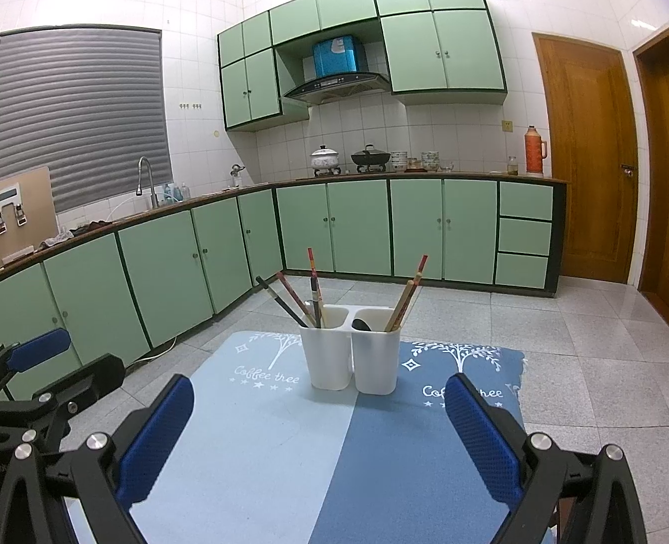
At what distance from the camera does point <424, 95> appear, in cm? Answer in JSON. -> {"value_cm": 183}
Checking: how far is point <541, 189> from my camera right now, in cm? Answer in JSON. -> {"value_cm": 153}
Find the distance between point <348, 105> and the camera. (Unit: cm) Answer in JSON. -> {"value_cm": 240}
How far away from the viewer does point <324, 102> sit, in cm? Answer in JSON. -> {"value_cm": 245}
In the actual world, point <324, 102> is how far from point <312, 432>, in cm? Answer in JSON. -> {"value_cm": 271}
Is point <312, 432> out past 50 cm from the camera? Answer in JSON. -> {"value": false}
